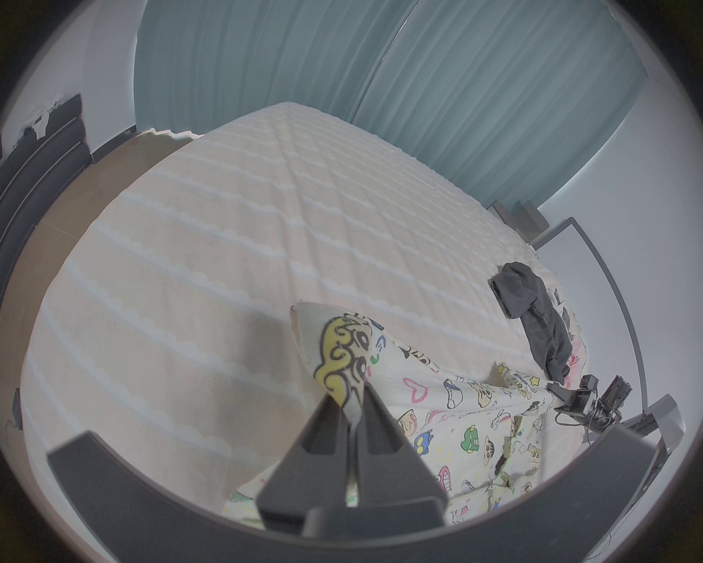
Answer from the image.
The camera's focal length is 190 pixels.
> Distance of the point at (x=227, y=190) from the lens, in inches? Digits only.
10.7
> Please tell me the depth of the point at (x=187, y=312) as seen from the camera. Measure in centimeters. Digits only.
16.7
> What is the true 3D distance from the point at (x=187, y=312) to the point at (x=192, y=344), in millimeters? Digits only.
37
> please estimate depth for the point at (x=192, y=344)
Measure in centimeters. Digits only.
15.5
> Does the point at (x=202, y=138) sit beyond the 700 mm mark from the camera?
No
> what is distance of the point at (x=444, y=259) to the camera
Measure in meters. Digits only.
0.428
